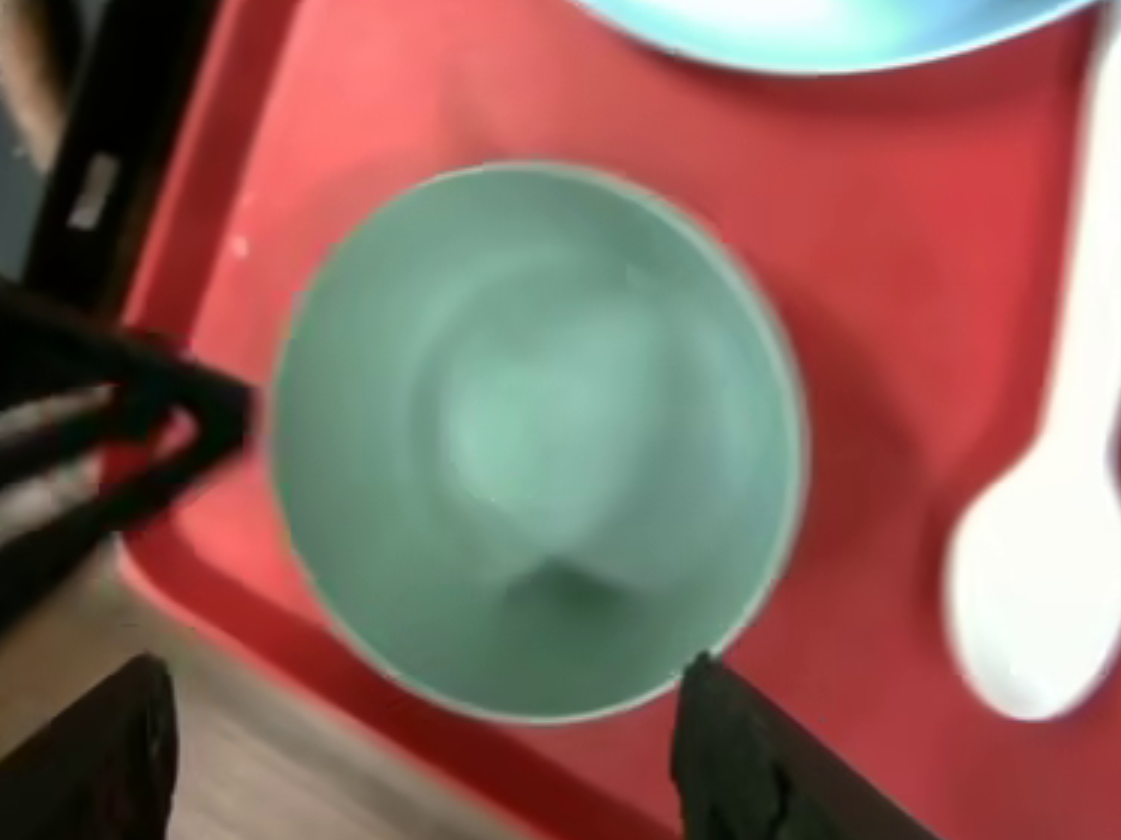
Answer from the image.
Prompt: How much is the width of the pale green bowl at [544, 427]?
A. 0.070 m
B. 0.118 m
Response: B.

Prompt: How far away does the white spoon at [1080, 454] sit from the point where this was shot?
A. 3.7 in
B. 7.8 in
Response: B.

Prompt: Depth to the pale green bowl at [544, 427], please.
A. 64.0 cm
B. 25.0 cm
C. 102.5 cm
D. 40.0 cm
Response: B.

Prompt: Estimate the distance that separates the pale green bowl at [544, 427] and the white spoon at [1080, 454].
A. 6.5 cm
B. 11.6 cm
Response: B.

